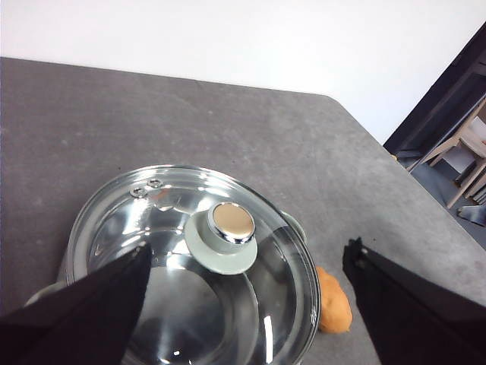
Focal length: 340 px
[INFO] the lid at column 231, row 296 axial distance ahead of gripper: 23.1 centimeters
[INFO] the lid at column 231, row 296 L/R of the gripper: Left
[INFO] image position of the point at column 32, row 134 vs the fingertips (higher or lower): Higher
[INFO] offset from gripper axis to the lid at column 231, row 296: Left by 2.1 centimeters, down by 20.5 centimeters
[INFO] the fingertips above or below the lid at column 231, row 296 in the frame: Above
